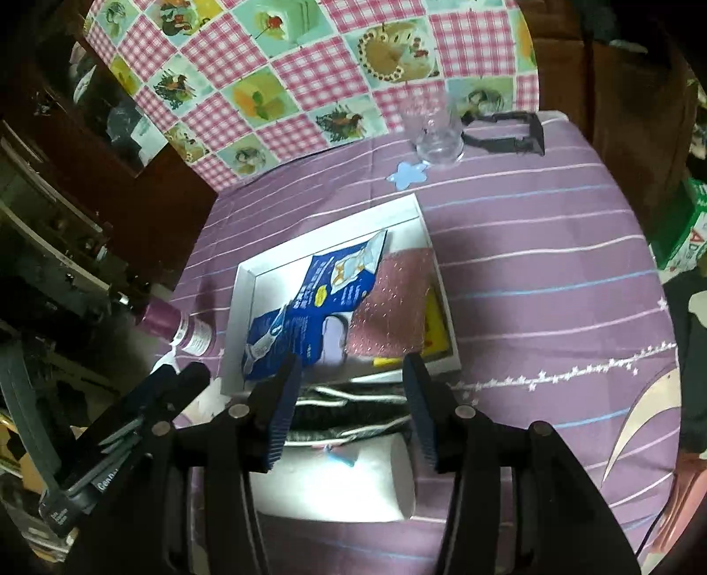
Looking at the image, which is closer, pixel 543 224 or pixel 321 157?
pixel 543 224

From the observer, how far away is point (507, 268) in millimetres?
242

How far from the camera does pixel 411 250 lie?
253mm

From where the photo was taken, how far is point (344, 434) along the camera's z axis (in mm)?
177

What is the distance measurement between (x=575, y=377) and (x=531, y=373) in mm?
45

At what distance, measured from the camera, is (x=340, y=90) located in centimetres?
36.0

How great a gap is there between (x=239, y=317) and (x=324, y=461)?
0.238 meters

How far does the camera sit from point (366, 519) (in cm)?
15.3

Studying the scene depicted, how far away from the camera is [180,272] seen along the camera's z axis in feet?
3.920

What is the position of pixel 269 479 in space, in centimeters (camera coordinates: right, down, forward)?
(-6.8, 15.9, 18.3)

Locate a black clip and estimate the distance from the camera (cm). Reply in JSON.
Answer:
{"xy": [535, 134], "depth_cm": 26.5}

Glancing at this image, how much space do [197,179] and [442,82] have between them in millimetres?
641

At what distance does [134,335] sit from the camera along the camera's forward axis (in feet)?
6.378

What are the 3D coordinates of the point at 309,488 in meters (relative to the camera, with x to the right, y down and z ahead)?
(-0.031, 0.151, 0.168)

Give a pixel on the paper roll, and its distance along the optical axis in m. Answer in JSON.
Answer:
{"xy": [336, 486], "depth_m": 0.163}

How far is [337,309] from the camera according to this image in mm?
266

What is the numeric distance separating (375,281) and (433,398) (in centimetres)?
17.8

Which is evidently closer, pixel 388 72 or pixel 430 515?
pixel 430 515

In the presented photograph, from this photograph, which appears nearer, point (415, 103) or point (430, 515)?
point (430, 515)
